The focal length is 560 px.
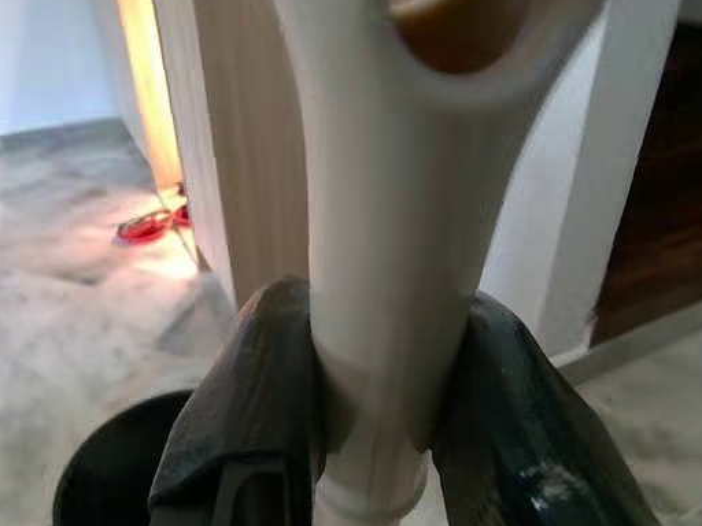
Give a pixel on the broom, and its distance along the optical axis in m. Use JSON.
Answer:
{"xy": [390, 282], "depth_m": 0.064}

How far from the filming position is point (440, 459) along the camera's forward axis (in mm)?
82

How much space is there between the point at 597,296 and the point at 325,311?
3.577 feet

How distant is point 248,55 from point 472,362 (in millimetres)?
1021

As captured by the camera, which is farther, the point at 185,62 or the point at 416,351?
the point at 185,62

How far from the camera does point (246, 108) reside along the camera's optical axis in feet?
3.40

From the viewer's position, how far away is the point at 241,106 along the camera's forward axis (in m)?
1.03

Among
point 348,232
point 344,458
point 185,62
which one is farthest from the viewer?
point 185,62

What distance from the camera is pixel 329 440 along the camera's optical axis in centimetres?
8.4

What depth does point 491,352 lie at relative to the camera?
0.233 ft

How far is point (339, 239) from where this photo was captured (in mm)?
64

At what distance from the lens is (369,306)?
67 mm

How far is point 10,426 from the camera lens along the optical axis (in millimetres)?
1069

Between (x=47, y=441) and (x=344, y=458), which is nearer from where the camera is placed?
(x=344, y=458)

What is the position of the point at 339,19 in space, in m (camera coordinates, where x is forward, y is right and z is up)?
(0.065, -0.001, 0.028)

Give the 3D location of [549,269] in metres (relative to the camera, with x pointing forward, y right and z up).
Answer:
(0.978, 0.343, -0.011)

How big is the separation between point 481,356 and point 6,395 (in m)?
1.33
